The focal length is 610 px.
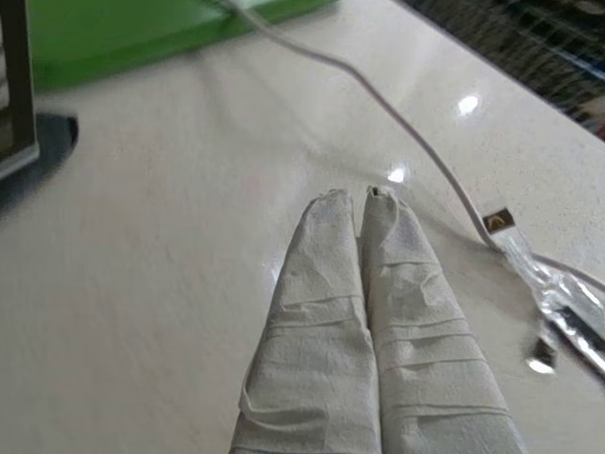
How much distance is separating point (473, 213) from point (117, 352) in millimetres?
324

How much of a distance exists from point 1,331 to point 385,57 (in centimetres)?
47.4

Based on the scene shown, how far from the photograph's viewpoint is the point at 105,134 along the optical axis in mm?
486

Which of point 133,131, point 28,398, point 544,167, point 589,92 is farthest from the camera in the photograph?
point 589,92

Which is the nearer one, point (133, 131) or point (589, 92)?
point (133, 131)

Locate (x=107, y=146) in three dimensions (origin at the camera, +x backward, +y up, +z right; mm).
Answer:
(-477, 62, -152)

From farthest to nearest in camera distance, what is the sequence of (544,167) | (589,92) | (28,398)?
(589,92) > (544,167) > (28,398)

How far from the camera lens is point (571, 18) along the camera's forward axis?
3.658 feet

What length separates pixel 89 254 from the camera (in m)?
0.410

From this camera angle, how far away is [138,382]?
0.361 metres

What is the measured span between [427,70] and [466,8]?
59.8 centimetres

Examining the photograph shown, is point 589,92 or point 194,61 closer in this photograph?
point 194,61

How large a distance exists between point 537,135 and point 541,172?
60mm

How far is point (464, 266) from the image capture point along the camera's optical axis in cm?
51.1

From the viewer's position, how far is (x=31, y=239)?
0.405 meters

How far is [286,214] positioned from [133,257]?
0.125 m

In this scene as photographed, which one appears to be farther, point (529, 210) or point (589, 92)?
point (589, 92)

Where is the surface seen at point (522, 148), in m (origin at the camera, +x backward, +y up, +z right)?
(-0.641, 0.080, 0.228)

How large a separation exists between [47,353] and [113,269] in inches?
2.83

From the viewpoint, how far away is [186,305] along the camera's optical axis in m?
0.404

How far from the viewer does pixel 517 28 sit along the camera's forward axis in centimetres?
115.1

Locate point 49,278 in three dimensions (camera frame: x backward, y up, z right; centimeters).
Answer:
(-39.1, -3.3, -16.2)

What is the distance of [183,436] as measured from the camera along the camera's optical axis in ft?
1.137
